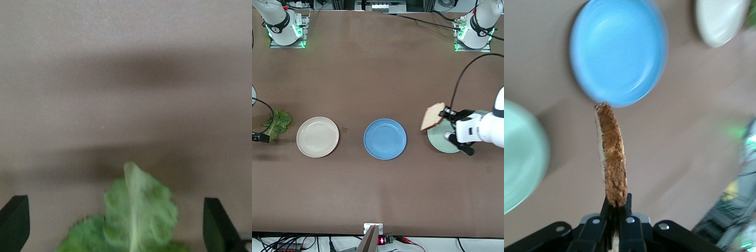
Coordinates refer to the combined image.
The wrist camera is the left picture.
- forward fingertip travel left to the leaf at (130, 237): 0.07 m.
